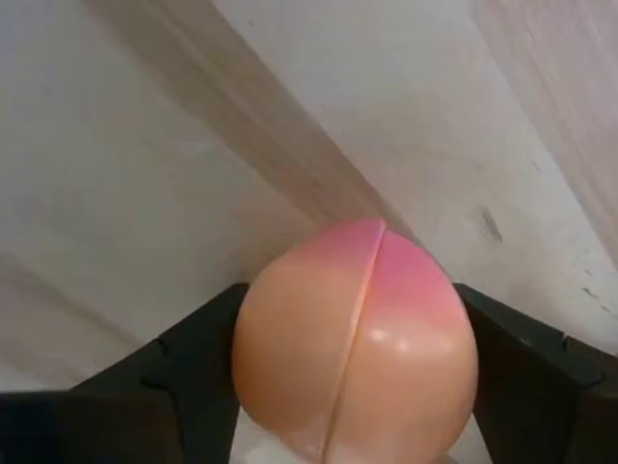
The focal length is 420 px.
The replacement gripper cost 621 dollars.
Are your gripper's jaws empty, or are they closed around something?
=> Closed around something
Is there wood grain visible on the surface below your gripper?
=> Yes, the surface has visible wood grain.
Need depth of the surface at <326, 248> from the camera.
=> Roughly 3.7 inches.
How far away does the peach @ <357, 342> sit from the point where this was shot?
=> The camera is 3.1 inches from the peach @ <357, 342>.
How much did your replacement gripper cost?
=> It cost 621 dollars.
how far away is the surface at <316, 257> from the peach @ <357, 342>
=> ~0.8 inches
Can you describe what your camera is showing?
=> A round, peach-like object in orange and pink with a seam down it sits between two black gripper fingers, above a pale wood-grain surface.
